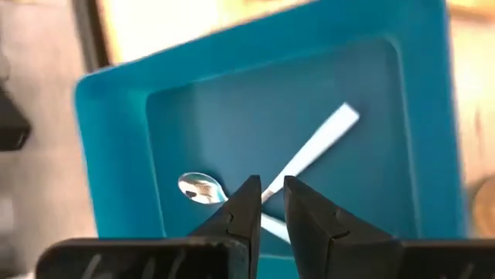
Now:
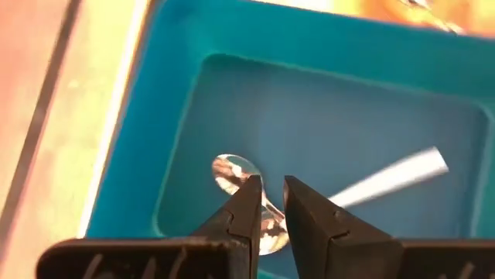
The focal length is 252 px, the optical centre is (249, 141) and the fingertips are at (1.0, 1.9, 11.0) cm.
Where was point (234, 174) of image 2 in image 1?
[199, 188]
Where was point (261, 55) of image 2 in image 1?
[185, 79]
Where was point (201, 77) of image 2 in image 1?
[148, 114]
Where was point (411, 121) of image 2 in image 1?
[323, 80]
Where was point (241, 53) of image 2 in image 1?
[170, 84]
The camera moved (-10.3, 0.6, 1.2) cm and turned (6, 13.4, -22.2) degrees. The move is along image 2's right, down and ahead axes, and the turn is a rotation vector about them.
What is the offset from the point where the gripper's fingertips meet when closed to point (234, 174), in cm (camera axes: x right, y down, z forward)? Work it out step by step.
Match in image 1: (199, 188)
Lens distortion: small
With the camera's turn undone = (199, 188) rotated by (-6, -13.4, 22.2) degrees = (111, 183)
Parallax in x = 111 - 234 = -123 px
Pixels from centre = 111 - 249 = -138 px
Depth = (focal length · move right - pixels from centre · move ahead) / parallax = (252 · (-10.3) - (-138) · 1.2) / (-123) = (-2595.6 - (-165.6)) / (-123) = -2430 / (-123) = 19.8 cm
Right of the camera = (x - centre x) · depth / focal length = (234 - 249) · 19.8 / 252 = -1.2 cm
Down from the camera = (y - centre y) · depth / focal length = (174 - 141) · 19.8 / 252 = 2.6 cm
Offset = (right, down, depth) - fingertips = (-1.2, 2.6, 19.8) - (1.0, 1.9, 11.0) = (-2.2, 0.7, 8.8) cm
Between the fingers? no
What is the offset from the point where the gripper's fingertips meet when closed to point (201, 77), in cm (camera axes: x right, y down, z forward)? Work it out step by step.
Match in image 1: (148, 114)
Lens distortion: small
With the camera's turn undone = (148, 114) rotated by (-6, -13.4, 22.2) degrees = (90, 86)
Parallax in x = 90 - 201 = -111 px
Pixels from centre = 90 - 249 = -159 px
Depth = (focal length · move right - pixels from centre · move ahead) / parallax = (252 · (-10.3) - (-159) · 1.2) / (-111) = (-2595.6 - (-190.8)) / (-111) = -2404.8 / (-111) = 21.7 cm
Right of the camera = (x - centre x) · depth / focal length = (201 - 249) · 21.7 / 252 = -4.1 cm
Down from the camera = (y - centre y) · depth / focal length = (77 - 141) · 21.7 / 252 = -5.5 cm
Offset = (right, down, depth) - fingertips = (-4.1, -5.5, 21.7) - (1.0, 1.9, 11.0) = (-5.1, -7.4, 10.7) cm
Between the fingers? no
